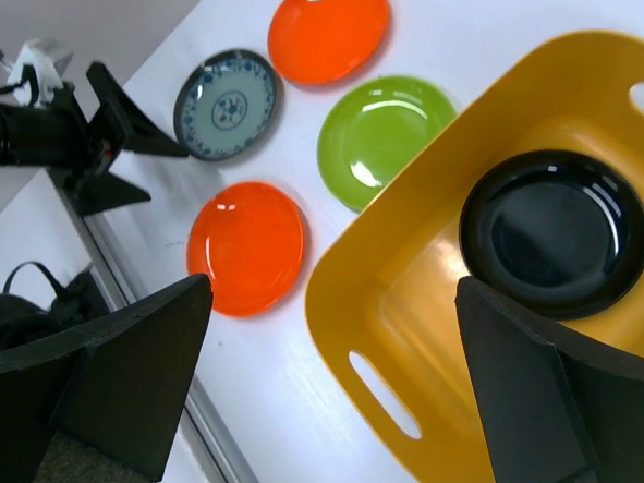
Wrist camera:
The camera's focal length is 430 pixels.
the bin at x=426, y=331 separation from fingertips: 276mm.
